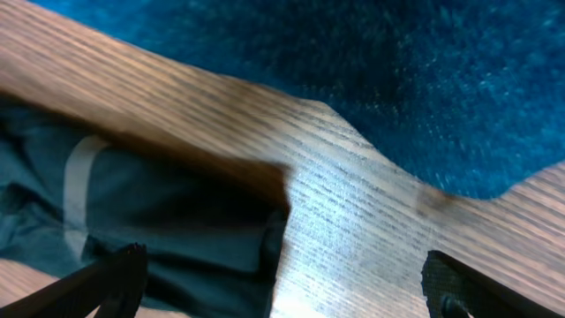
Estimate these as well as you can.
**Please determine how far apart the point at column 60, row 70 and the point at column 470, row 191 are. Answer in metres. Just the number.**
0.198

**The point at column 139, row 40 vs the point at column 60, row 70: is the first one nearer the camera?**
yes

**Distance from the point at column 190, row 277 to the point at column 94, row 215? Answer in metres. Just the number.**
0.054

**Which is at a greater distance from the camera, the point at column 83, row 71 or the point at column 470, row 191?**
point at column 83, row 71

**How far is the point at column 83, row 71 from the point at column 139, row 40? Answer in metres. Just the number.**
0.045

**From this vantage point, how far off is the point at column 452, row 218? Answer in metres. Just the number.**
0.108

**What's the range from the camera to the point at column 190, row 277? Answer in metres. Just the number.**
0.132

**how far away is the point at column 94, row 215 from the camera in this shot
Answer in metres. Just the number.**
0.134

